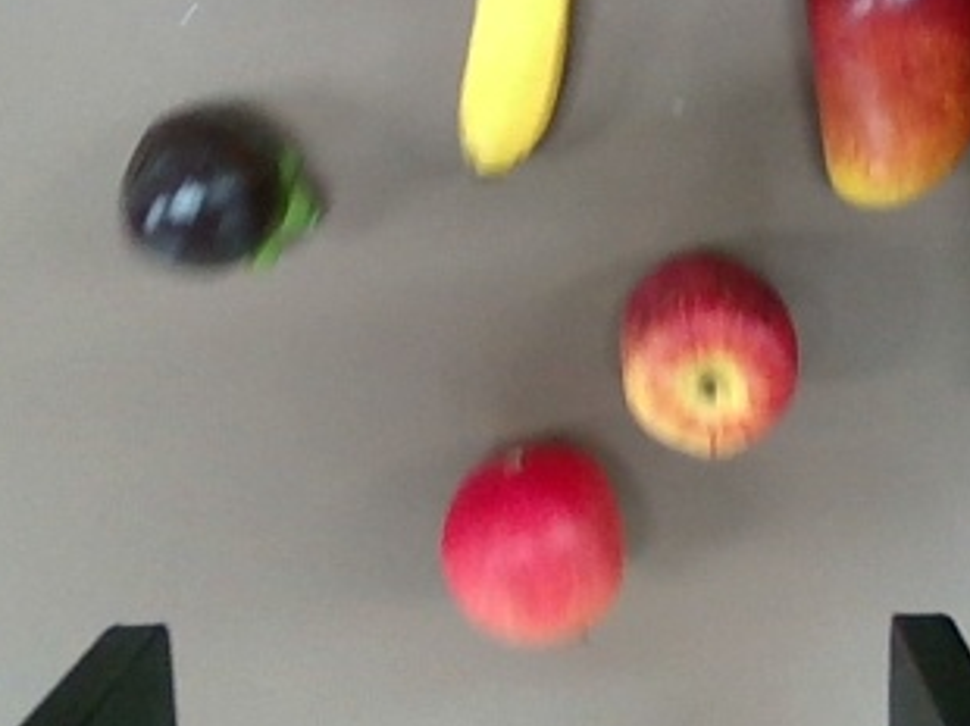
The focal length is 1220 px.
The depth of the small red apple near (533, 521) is 48.2 cm.
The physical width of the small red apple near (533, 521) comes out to 7.3 cm.
